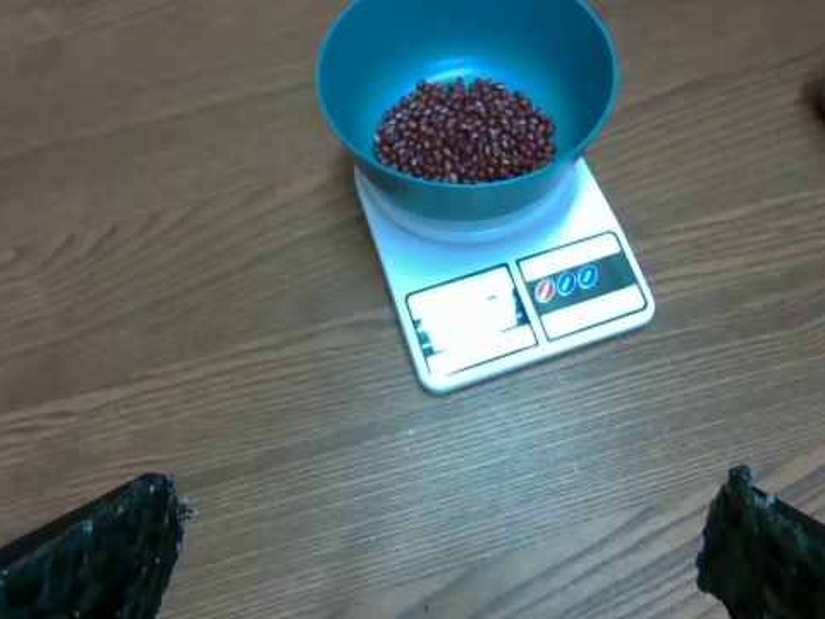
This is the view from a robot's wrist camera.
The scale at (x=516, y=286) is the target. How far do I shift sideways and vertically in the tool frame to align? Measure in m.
right by 0.040 m, then down by 0.066 m

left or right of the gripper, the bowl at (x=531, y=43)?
right

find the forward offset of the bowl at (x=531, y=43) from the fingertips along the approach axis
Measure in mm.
332 mm

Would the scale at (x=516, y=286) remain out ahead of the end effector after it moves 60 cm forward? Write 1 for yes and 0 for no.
0

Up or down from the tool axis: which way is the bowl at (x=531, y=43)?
up

